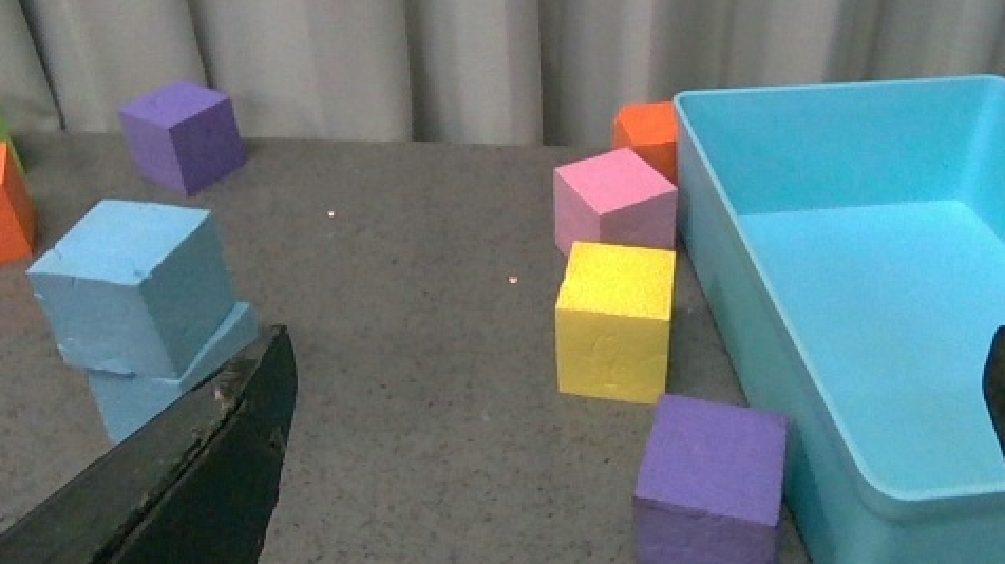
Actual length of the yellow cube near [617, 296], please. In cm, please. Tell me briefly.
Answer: Roughly 8.3cm.
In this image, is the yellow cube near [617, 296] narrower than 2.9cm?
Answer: No
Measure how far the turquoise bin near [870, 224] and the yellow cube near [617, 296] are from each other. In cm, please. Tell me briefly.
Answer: It's about 25.8cm.
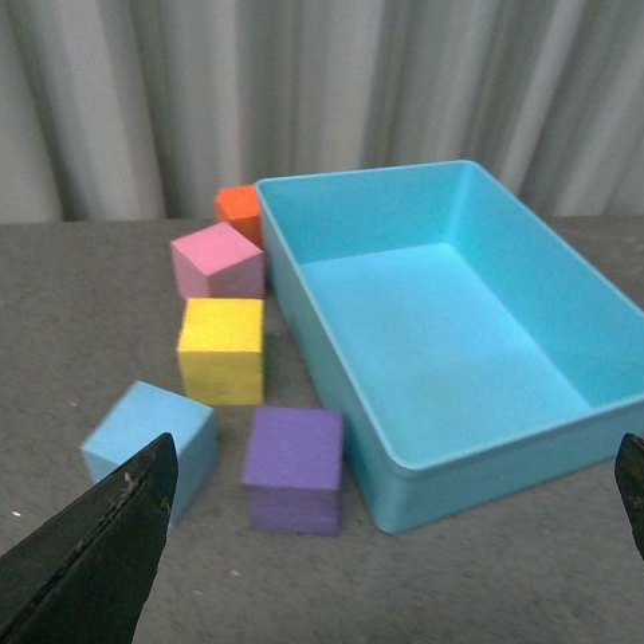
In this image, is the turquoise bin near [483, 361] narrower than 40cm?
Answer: Yes
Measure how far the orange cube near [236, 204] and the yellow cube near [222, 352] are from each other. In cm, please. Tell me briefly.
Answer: It's about 21.7cm.
